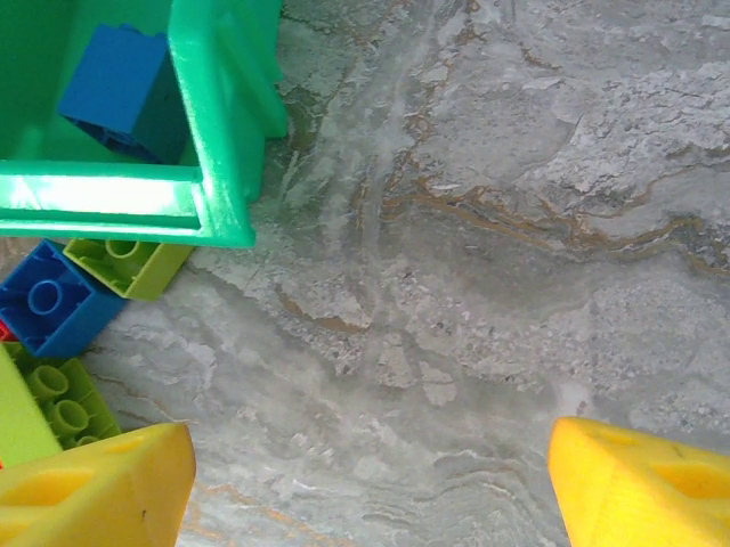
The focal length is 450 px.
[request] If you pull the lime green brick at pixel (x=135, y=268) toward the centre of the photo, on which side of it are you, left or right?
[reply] right
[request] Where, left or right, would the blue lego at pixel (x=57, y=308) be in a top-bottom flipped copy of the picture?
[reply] left
